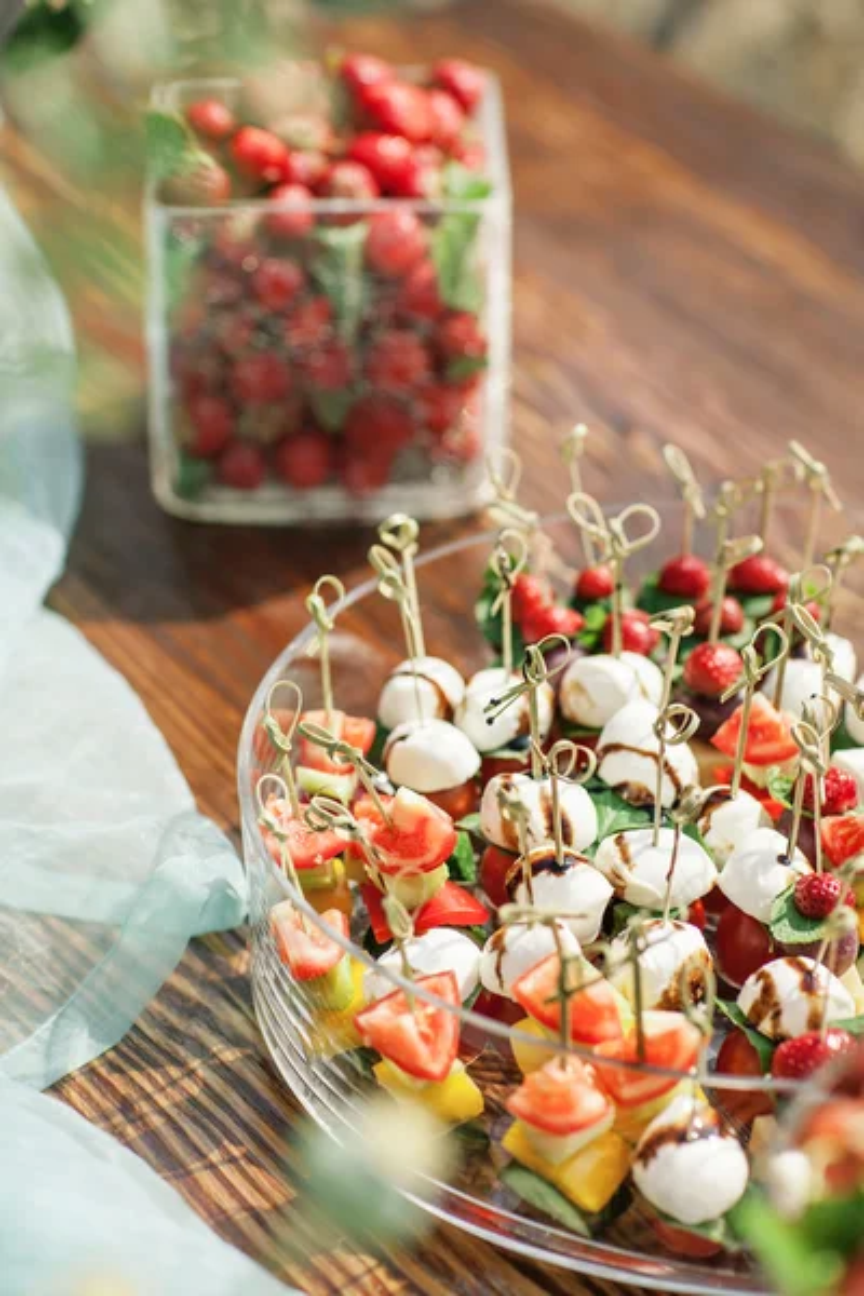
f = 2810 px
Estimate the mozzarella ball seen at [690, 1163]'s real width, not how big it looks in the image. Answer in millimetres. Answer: Roughly 25 mm
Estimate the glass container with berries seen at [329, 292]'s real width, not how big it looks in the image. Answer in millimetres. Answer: Roughly 103 mm
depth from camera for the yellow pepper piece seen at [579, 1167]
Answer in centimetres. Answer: Roughly 60 cm
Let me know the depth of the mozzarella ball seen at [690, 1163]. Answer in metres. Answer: Roughly 0.58 m
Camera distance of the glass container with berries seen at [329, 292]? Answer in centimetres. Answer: Roughly 80 cm
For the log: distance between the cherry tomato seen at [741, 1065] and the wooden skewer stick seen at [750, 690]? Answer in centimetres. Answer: Roughly 9 cm
